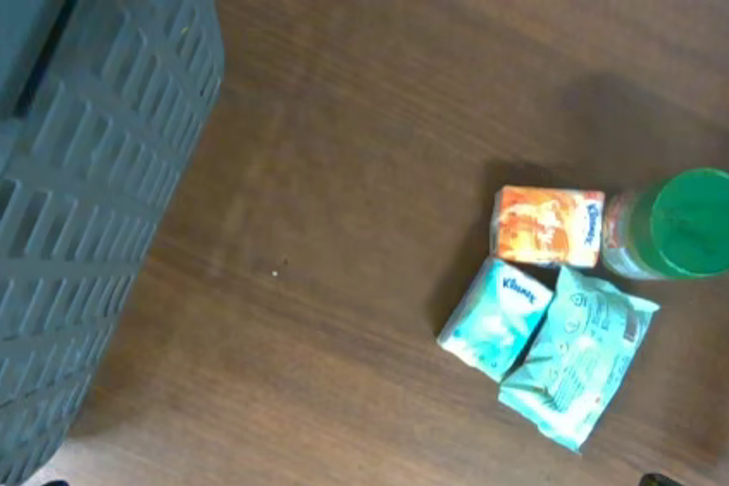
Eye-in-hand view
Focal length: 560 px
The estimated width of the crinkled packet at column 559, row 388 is 6 cm.
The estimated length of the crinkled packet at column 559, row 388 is 12 cm.
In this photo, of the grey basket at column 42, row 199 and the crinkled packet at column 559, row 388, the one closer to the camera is the grey basket.
